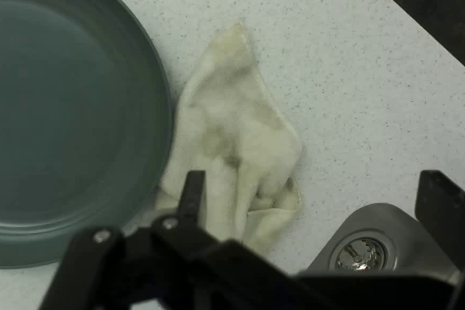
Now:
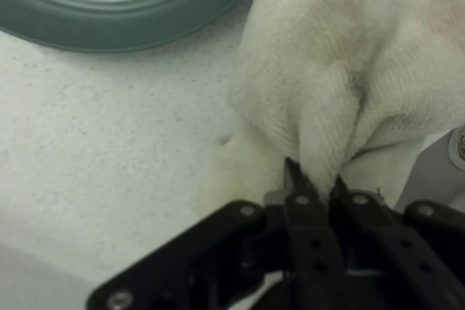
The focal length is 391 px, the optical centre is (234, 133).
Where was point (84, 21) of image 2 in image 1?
[19, 244]
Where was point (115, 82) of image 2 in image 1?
[44, 282]
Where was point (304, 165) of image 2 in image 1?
moved
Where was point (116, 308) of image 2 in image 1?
on the gripper
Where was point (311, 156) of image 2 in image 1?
moved
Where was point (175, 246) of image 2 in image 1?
on the gripper
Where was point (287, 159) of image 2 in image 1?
moved
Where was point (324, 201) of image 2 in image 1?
on the gripper
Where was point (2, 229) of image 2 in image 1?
out of view
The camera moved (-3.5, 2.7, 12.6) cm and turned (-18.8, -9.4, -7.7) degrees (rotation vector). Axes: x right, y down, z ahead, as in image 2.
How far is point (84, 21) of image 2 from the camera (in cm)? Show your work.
Match in image 1: (19, 244)
Lens distortion: small
Corrected for the turn = (19, 244) rotated by (18.8, 9.4, 7.7) degrees = (97, 87)
Parallax in y = 87 - 21 = 66 px
Pixels from centre = 87 - 133 = -46 px
Depth = (focal length * move down - pixels from centre * move ahead) / parallax = (391 * 2.7 - (-46) * 12.6) / 66 = (1055.7 - (-579.6)) / 66 = 1635.3 / 66 = 24.8 cm
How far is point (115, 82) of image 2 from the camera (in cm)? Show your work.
Match in image 1: (44, 282)
Lens distortion: small
Corrected for the turn = (44, 282) rotated by (18.8, 9.4, 7.7) degrees = (118, 123)
Parallax in y = 123 - 82 = 41 px
Pixels from centre = 123 - 133 = -10 px
Depth = (focal length * move down - pixels from centre * move ahead) / parallax = (391 * 2.7 - (-10) * 12.6) / 41 = (1055.7 - (-126)) / 41 = 1181.7 / 41 = 28.8 cm
